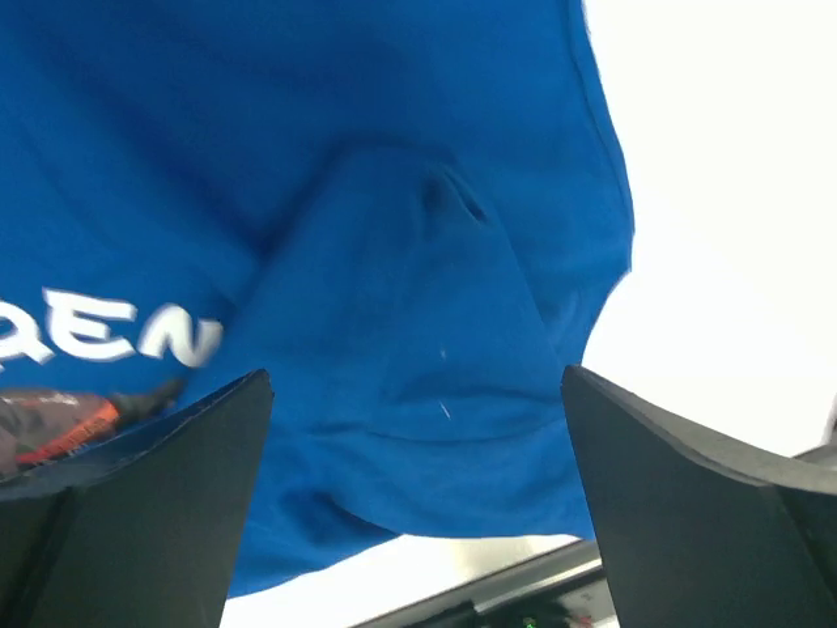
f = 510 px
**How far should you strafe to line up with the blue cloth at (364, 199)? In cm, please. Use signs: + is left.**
2

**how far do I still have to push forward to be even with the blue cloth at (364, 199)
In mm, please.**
80

